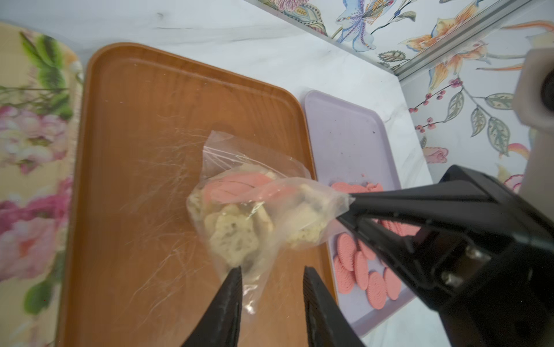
Of the brown tray at (141, 288) and the lilac tray at (351, 147), the object located closer to the end-effector's fingertips is the brown tray.
For the ziploc bag at (258, 207) to get to the brown tray at (141, 288), it must be dragged across the image to the left.
toward the lilac tray at (351, 147), the camera-relative depth direction for the ziploc bag at (258, 207): farther
